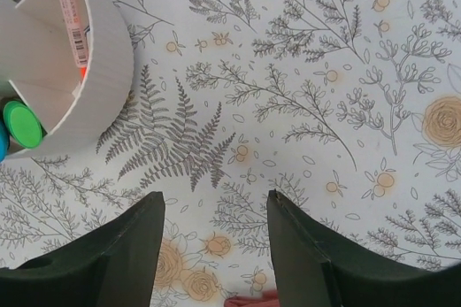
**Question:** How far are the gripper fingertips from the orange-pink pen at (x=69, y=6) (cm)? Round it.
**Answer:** 15

